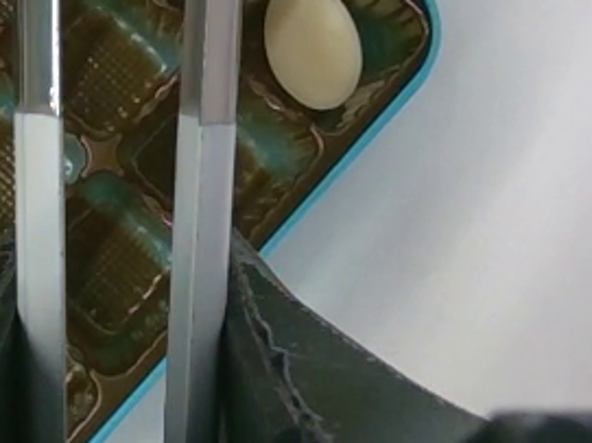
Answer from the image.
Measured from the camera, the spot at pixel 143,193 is 25.7cm away.
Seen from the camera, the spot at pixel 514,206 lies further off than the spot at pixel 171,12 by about 6.4cm.
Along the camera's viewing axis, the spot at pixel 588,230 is 32.4cm out.
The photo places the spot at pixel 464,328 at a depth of 31.5cm.
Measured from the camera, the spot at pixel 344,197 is 30.7cm away.
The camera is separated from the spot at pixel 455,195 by 31.4cm.
